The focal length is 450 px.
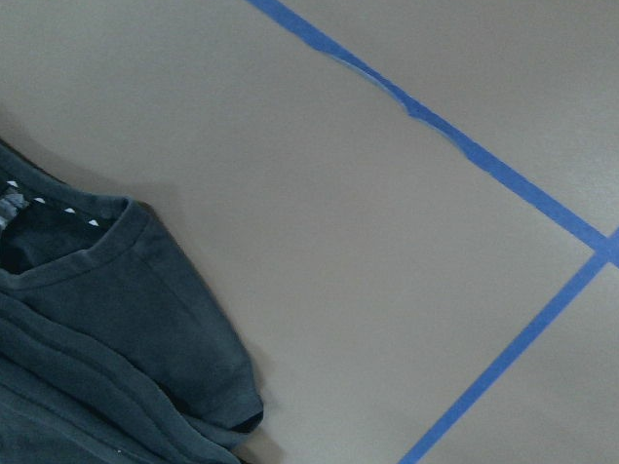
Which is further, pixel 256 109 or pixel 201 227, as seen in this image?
pixel 201 227

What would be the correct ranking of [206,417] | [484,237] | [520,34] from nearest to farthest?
1. [520,34]
2. [484,237]
3. [206,417]

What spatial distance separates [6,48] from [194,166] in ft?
0.428

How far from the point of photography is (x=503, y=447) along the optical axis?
304 millimetres

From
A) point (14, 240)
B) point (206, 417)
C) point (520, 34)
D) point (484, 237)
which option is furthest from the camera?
point (206, 417)

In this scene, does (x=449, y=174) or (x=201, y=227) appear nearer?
(x=449, y=174)

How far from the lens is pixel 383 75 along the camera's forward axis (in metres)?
0.249

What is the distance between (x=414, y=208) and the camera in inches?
10.51

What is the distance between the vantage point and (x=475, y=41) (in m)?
0.240

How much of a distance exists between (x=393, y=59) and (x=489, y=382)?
0.210m

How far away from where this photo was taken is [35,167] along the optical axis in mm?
283

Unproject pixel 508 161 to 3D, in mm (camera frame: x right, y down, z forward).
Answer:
(113, -40, 255)

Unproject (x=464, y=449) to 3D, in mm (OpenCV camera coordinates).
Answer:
(106, 149, 307)

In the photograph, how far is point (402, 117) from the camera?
254 millimetres

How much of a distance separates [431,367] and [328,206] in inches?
4.98

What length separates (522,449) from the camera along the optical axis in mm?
303

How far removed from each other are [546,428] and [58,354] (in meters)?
0.333

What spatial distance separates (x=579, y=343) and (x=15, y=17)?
0.391m

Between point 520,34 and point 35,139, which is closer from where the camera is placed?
point 520,34

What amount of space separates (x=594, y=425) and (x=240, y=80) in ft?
1.023

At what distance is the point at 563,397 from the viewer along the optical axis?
289 millimetres

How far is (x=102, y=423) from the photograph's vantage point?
0.317m

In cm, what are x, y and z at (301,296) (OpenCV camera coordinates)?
(-0.5, 4.2, 29.0)
